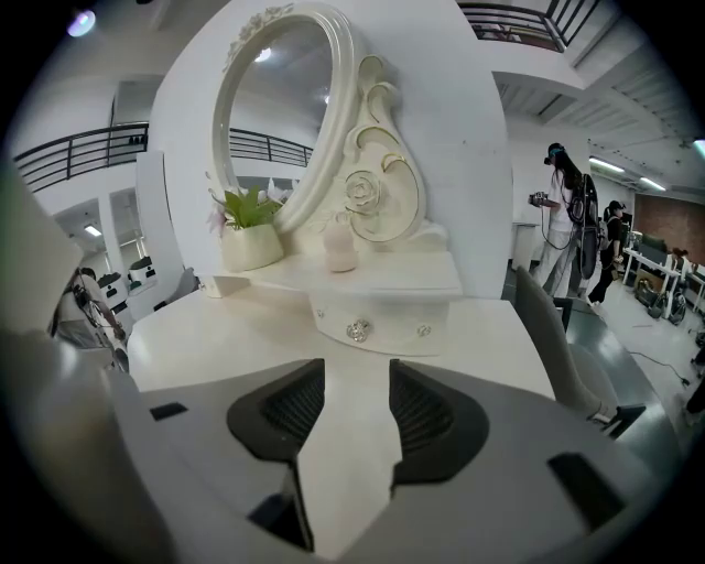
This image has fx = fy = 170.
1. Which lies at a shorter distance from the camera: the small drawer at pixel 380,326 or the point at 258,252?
the small drawer at pixel 380,326
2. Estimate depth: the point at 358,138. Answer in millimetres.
~203 mm
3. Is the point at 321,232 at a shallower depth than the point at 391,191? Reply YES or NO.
NO
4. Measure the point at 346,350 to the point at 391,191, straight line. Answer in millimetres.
~229 mm
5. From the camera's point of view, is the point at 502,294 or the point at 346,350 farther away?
the point at 502,294
